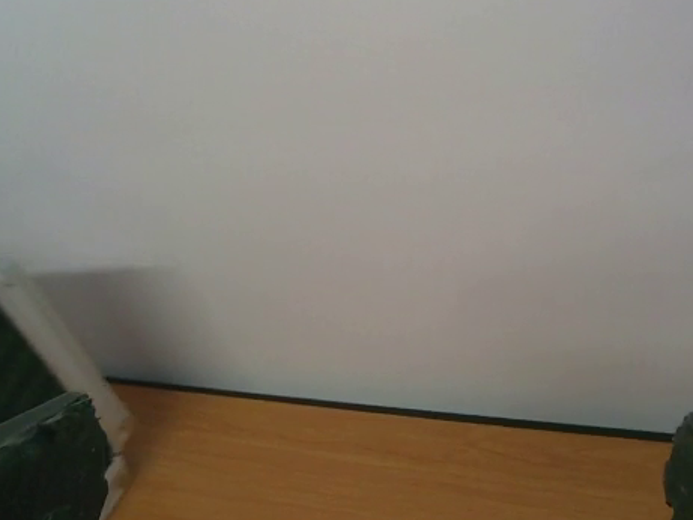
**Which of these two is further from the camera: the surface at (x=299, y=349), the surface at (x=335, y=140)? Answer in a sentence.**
The surface at (x=299, y=349) is farther.

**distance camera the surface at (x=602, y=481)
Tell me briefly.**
Around 44.4 cm.

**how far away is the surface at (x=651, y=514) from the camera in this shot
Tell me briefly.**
Approximately 41.1 cm.

